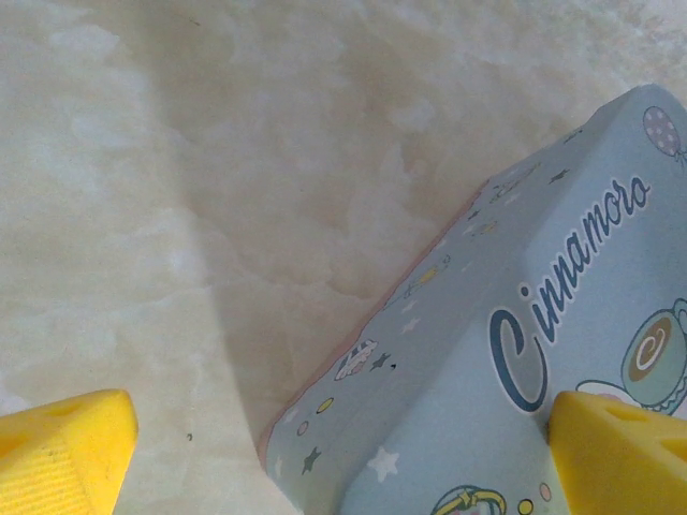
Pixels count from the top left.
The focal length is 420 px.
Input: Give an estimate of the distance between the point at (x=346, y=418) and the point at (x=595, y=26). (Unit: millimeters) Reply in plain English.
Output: The straight-line distance between the point at (x=346, y=418) and the point at (x=595, y=26) is 290 mm.
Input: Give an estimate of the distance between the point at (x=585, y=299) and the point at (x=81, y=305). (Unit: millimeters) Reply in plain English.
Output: The straight-line distance between the point at (x=585, y=299) and the point at (x=81, y=305) is 145 mm.
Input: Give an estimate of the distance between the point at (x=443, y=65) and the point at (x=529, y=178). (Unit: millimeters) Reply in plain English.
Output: The straight-line distance between the point at (x=443, y=65) and the point at (x=529, y=178) is 92 mm.
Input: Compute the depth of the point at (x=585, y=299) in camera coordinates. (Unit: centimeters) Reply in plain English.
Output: The distance between the lens and the point at (x=585, y=299) is 10.5 cm.
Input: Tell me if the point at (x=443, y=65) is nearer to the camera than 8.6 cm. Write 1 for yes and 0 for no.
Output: 0
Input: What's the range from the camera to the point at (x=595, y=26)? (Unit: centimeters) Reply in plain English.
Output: The camera is separated from the point at (x=595, y=26) by 26.0 cm.
